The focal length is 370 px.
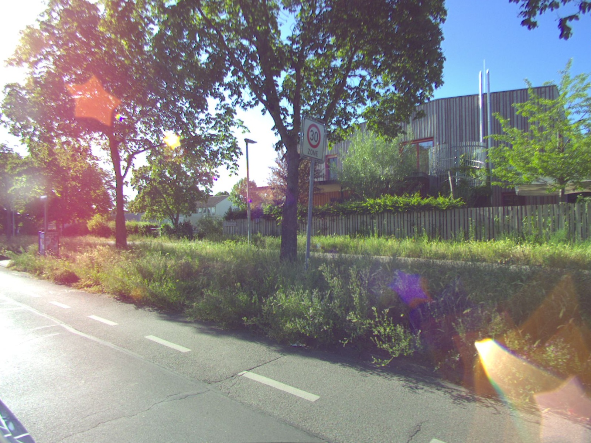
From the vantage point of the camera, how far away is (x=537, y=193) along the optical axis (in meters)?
16.5

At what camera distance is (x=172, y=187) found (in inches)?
1173

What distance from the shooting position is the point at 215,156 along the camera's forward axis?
1458 centimetres

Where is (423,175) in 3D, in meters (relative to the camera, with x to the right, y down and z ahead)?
(6.72, -2.35, 19.66)

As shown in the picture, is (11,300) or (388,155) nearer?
(11,300)

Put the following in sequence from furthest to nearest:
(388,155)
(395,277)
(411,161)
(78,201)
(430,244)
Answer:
1. (78,201)
2. (388,155)
3. (411,161)
4. (430,244)
5. (395,277)

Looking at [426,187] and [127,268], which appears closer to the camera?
[127,268]

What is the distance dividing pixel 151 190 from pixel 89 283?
18.1 metres

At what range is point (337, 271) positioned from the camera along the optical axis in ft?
19.9

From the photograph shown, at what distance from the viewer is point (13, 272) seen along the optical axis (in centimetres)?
1329

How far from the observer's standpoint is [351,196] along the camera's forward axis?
21756 mm

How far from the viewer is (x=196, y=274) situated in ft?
29.6

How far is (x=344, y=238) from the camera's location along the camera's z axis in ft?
58.6

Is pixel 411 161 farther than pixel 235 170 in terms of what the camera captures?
Yes

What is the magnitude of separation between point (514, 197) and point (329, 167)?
10.1m

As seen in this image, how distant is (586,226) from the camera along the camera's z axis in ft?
41.4

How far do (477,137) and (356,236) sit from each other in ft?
31.0

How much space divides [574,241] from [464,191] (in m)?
6.28

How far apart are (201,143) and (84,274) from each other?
20.8ft

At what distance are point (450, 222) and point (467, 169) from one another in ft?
15.7

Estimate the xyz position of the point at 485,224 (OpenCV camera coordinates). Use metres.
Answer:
(7.36, 0.12, 14.48)

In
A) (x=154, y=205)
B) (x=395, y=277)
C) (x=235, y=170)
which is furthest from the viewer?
(x=154, y=205)

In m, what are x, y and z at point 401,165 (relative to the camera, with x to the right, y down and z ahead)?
(5.52, -2.81, 19.34)
